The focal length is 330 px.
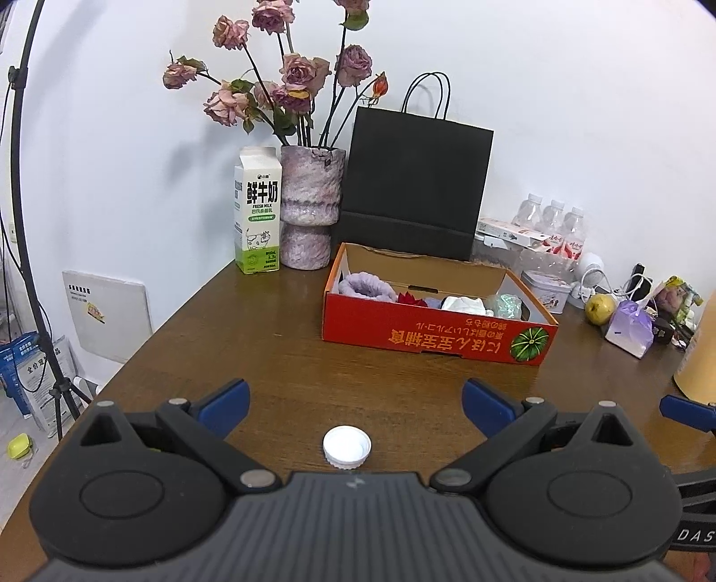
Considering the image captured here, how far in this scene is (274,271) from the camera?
24.48 inches

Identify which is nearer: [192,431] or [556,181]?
[192,431]

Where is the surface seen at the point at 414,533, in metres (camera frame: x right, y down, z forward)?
(0.009, 0.039, 0.044)

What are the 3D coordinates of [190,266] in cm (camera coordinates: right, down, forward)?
(-43.0, -8.4, 78.5)

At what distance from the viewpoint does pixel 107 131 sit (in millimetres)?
635

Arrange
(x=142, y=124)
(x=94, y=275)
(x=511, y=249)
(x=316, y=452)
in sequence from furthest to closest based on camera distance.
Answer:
1. (x=94, y=275)
2. (x=142, y=124)
3. (x=511, y=249)
4. (x=316, y=452)

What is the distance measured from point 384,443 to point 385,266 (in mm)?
379

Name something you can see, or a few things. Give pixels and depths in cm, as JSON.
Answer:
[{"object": "cap", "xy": [347, 446], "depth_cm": 26.1}]

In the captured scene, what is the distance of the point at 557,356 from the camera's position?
0.459 meters

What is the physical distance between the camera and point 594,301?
576 mm

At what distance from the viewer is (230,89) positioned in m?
0.415

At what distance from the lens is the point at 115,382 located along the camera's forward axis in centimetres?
29.4

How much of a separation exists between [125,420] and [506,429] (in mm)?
104

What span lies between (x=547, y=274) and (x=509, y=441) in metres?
0.697

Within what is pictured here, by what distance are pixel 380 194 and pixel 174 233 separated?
538mm

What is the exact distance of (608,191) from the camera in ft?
2.005

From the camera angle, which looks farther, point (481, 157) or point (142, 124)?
point (142, 124)

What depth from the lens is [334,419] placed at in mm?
311
